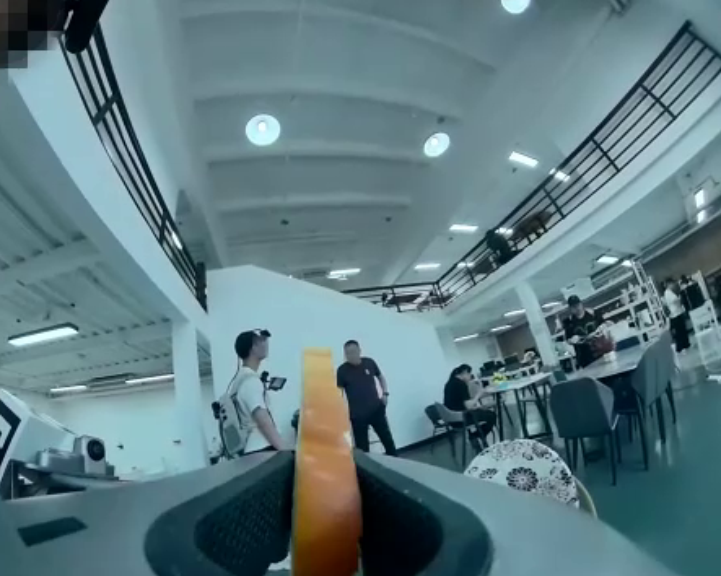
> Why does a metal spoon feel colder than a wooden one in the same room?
Metal conducts heat away from your hand faster than wood does.
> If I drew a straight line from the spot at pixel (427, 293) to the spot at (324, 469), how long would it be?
~646 centimeters
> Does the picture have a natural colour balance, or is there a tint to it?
The picture has a cool, bluish-green tint.
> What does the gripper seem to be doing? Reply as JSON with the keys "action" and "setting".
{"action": "holding an object between its jaws", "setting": "large indoor room with people and tables"}
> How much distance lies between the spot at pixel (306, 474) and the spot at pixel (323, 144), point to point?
~513 centimeters
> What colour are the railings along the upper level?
The railings are black.
